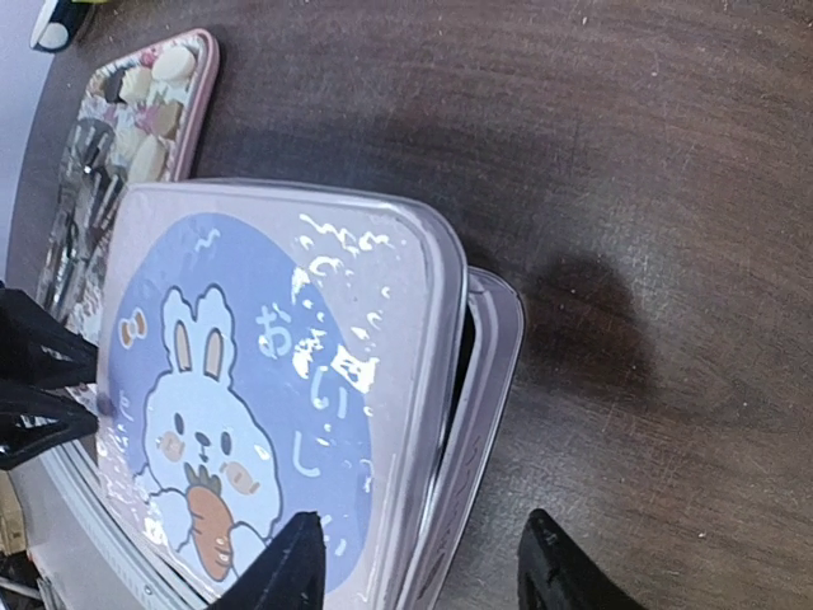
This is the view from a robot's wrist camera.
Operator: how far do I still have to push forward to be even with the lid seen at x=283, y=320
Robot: Approx. 55 mm.
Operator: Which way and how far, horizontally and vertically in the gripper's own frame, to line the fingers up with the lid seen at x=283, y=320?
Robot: Left by 42 mm and up by 29 mm.
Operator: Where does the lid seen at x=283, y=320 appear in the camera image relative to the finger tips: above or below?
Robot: Above.
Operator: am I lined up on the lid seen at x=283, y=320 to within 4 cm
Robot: no
